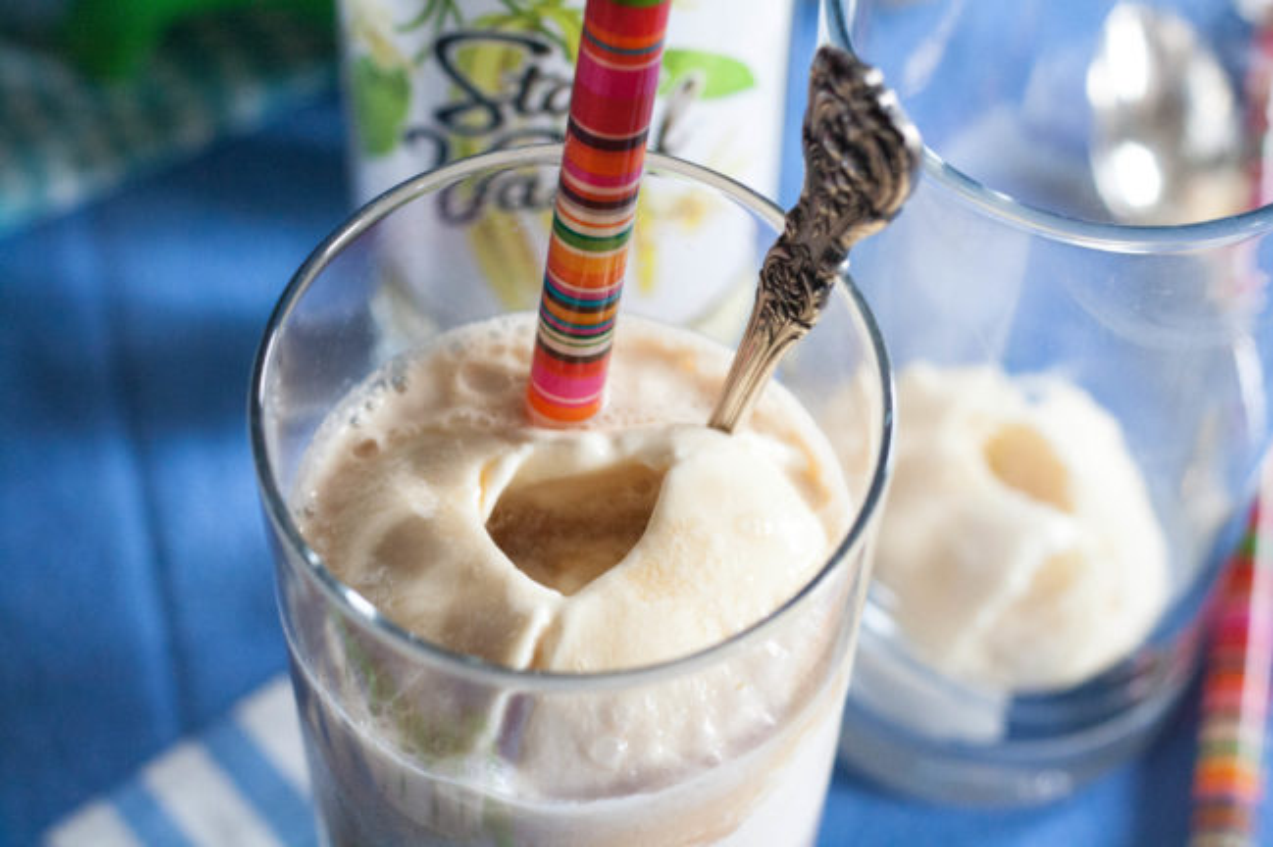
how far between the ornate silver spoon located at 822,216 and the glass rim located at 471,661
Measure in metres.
0.068 m
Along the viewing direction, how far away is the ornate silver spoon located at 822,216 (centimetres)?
29.3 cm
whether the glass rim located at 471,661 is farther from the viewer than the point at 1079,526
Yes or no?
no
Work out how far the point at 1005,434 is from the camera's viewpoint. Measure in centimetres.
43.8 cm
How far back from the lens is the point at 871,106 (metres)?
0.279 m
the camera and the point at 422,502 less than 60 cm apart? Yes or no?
yes
